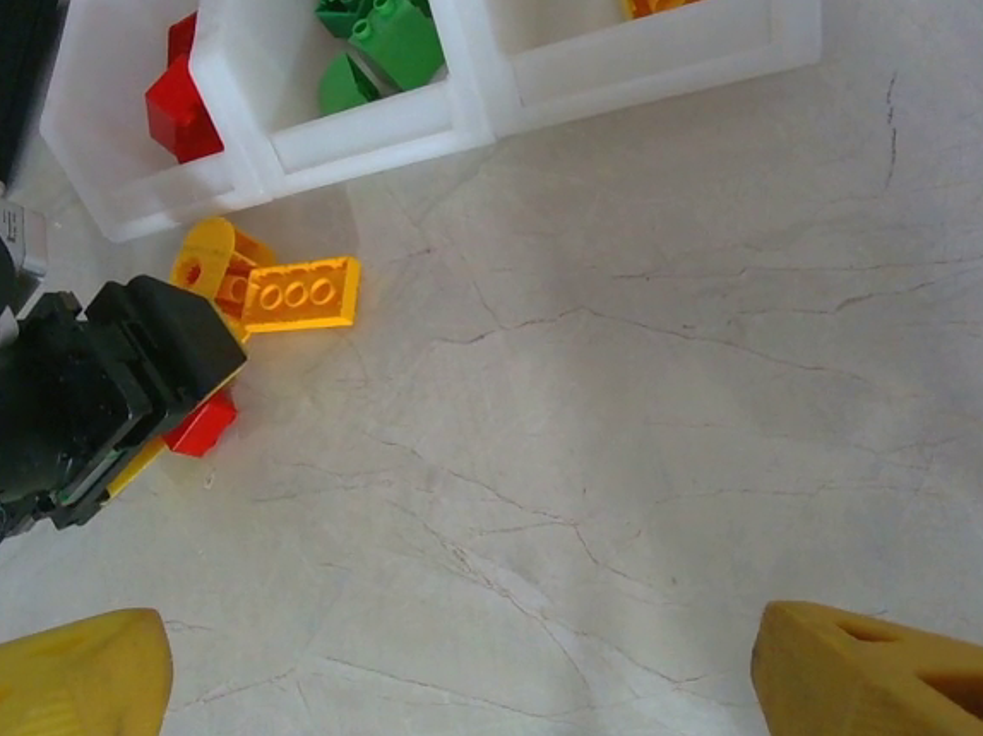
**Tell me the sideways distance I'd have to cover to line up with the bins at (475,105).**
Right: 8 mm

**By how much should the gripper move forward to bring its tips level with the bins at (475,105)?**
About 227 mm

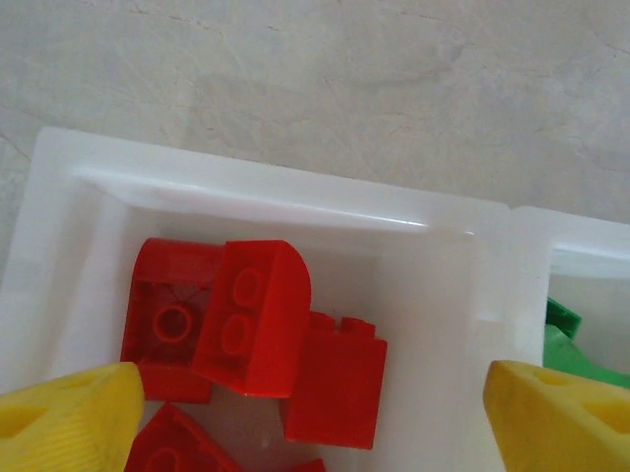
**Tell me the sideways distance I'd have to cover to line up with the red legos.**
Left: 19 mm

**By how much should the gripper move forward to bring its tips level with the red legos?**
About 31 mm

